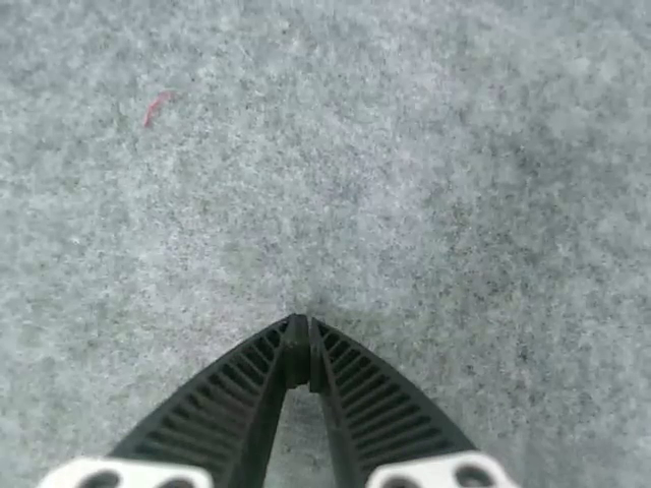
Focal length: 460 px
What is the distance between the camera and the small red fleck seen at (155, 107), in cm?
14 centimeters
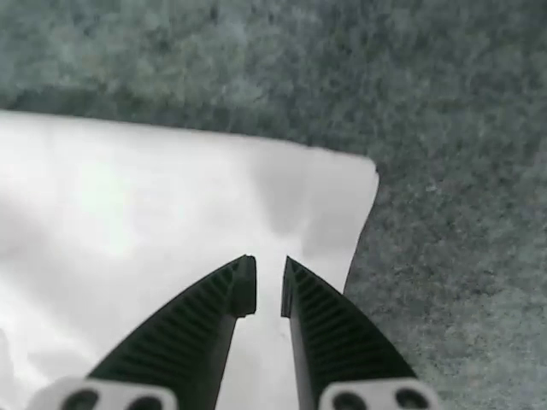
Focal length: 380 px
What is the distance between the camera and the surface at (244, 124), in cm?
13 centimeters
